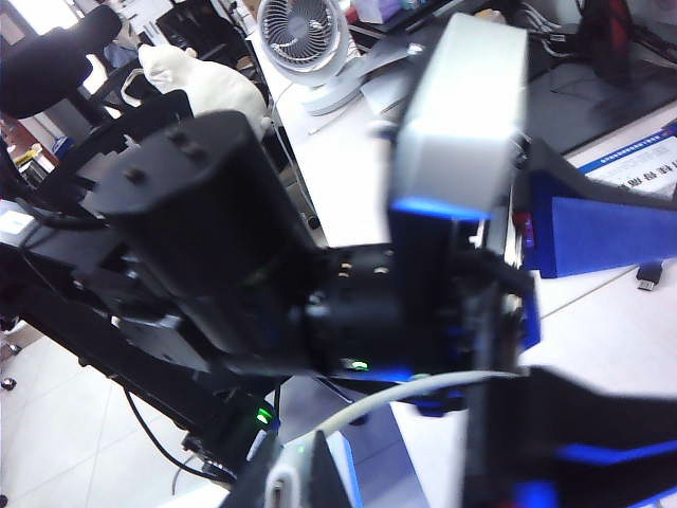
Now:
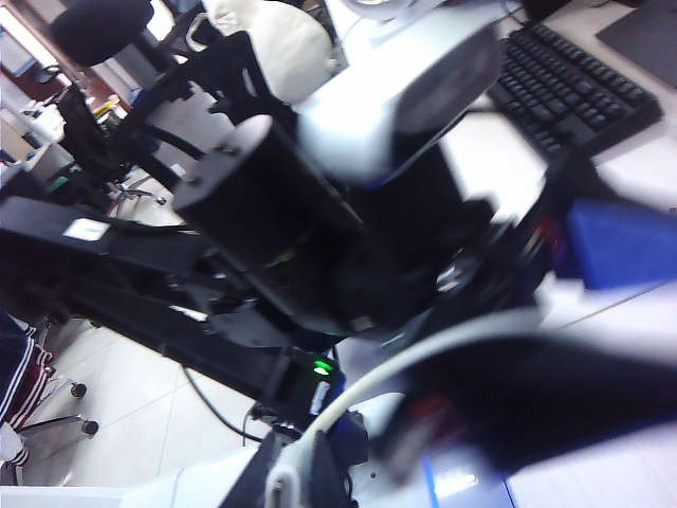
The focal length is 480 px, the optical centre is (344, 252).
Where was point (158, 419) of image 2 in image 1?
[78, 487]
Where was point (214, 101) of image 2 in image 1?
hidden
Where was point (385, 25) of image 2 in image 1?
[316, 91]
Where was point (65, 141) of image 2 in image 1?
out of view
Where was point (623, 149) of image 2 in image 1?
hidden
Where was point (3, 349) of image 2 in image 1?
out of view
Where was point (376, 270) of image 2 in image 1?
moved
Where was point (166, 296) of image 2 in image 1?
moved
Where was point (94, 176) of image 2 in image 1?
hidden
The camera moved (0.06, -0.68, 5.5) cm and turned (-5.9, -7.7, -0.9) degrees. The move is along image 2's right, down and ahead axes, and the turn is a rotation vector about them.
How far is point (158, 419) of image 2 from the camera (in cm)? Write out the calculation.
Match in image 1: (78, 487)
Lens distortion: small
With the camera's turn undone = (78, 487) rotated by (5.9, 7.7, 0.9) degrees = (163, 413)
Parallax in y = 413 − 419 = -6 px, too small to triangulate
Depth ≈ 229.7 cm
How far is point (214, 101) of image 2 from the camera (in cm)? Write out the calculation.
Match in image 1: hidden, so can't triangulate
Depth ≈ 173.4 cm
